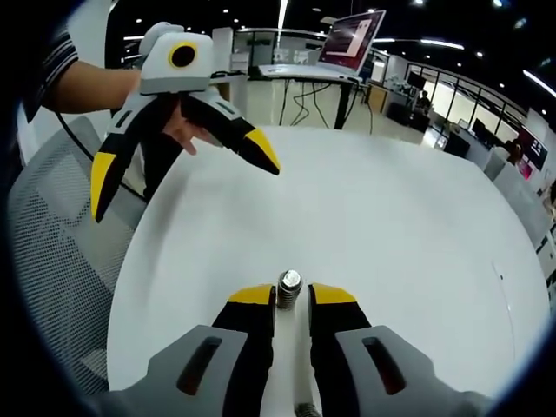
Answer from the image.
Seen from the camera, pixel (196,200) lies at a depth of 22.8 cm.
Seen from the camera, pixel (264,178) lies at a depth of 27.1 cm.
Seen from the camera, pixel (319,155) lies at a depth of 33.7 cm.
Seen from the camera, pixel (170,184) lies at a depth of 24.9 cm.
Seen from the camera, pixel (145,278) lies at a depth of 13.9 cm.
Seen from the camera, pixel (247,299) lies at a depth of 8.9 cm.
